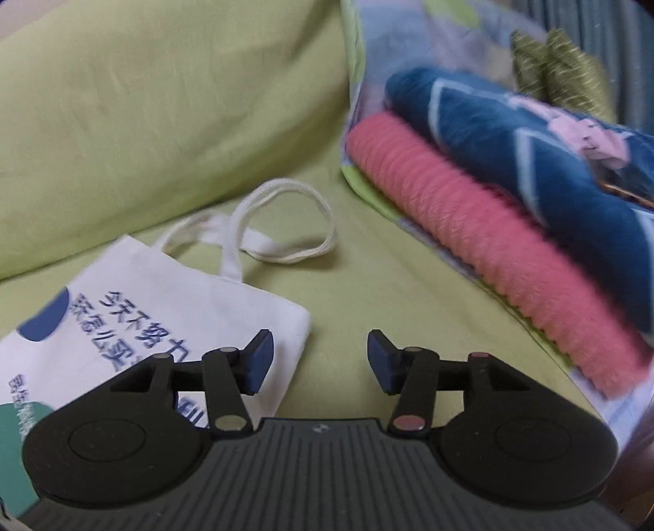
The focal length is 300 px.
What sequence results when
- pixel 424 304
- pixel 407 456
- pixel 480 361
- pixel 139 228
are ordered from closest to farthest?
pixel 407 456, pixel 480 361, pixel 424 304, pixel 139 228

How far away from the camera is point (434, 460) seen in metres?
0.045

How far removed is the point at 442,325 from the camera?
0.784 feet

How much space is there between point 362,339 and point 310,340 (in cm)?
3.9

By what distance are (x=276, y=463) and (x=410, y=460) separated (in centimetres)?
2.4

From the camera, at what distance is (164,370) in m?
0.078

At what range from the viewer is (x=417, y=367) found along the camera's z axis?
0.276 feet

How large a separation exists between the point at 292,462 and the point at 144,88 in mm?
439

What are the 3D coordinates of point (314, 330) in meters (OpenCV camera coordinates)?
(-0.003, 0.050, 0.233)

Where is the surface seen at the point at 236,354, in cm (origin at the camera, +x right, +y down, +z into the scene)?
(-2.9, 3.1, 10.0)

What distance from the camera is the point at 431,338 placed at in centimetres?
22.9

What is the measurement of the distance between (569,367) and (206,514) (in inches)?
11.95

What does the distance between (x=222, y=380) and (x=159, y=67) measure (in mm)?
419

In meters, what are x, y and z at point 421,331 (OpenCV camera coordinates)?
(0.083, 0.054, 0.234)

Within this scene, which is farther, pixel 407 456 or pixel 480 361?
pixel 480 361

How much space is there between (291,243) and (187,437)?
0.295 m

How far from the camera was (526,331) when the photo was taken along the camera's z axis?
0.232 meters

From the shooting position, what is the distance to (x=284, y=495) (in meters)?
0.038

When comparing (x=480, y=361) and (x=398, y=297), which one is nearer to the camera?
(x=480, y=361)

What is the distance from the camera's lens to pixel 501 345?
8.72 inches

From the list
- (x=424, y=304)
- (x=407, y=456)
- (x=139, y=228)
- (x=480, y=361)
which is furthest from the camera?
(x=139, y=228)

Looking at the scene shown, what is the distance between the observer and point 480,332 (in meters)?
0.233
